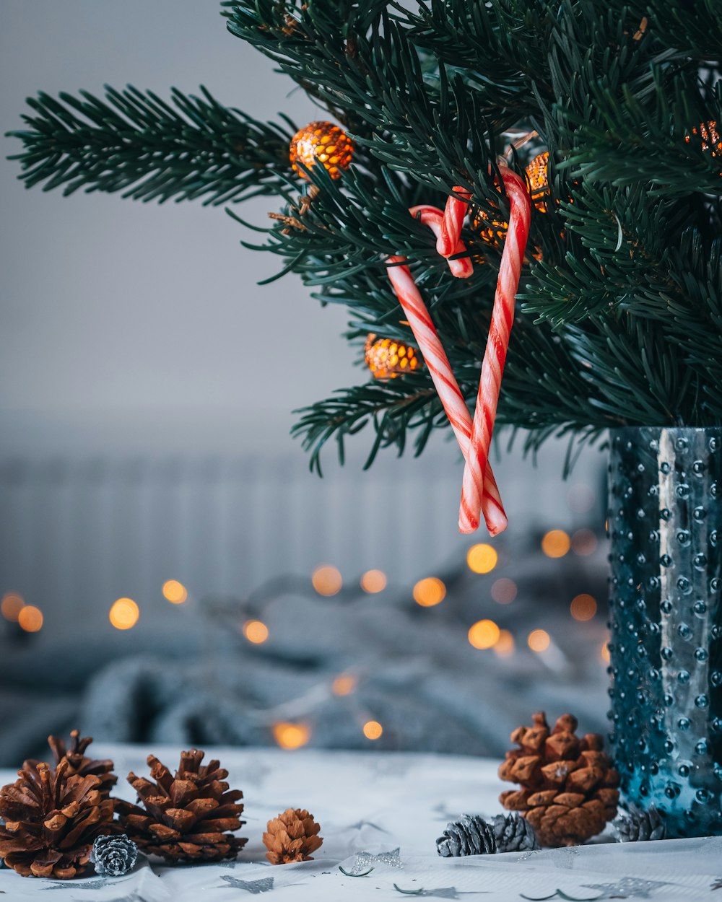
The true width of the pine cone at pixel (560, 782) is 1.8 inches.
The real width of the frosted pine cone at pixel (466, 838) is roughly 0.6 inches.
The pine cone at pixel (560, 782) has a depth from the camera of 20.9 inches.
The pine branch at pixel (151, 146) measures 1.7 inches across.
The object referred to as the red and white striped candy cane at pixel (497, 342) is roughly 5.0 inches long.
